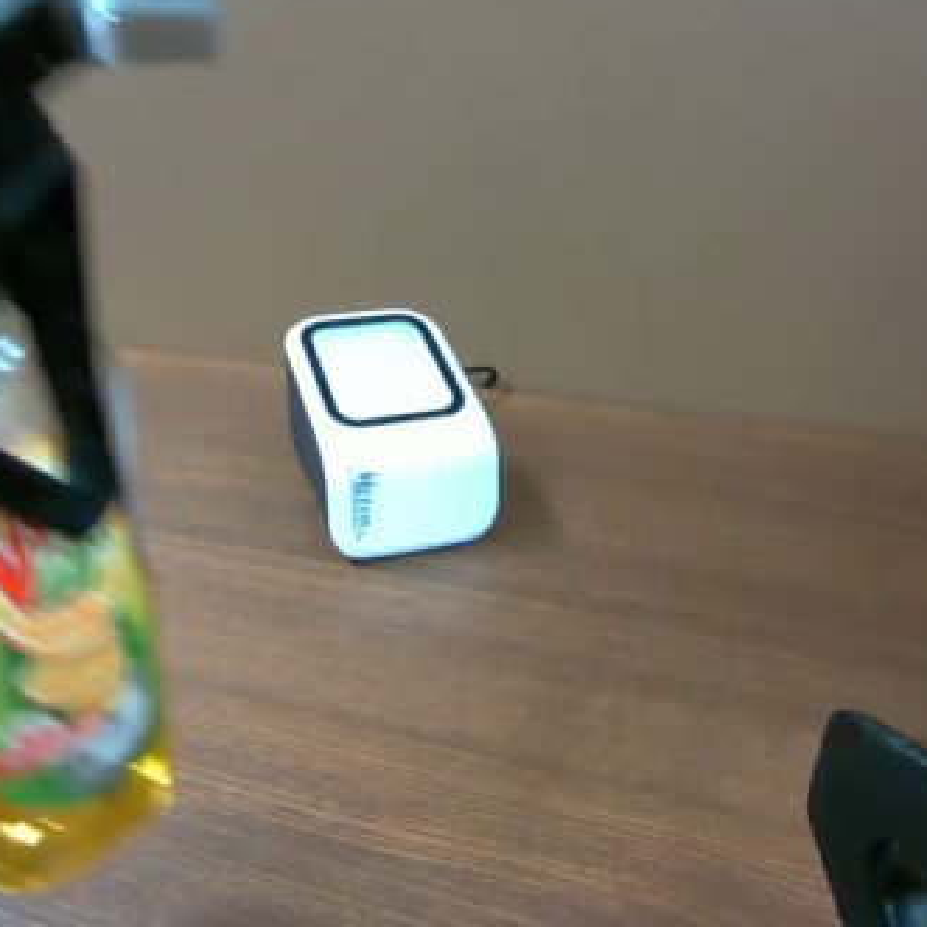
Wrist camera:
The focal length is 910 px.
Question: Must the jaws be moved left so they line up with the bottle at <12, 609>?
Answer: Yep

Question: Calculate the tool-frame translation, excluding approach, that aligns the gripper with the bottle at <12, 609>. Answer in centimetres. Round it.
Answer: Left: 8 centimetres / down: 4 centimetres

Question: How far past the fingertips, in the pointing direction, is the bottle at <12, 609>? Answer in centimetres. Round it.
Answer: About 8 centimetres

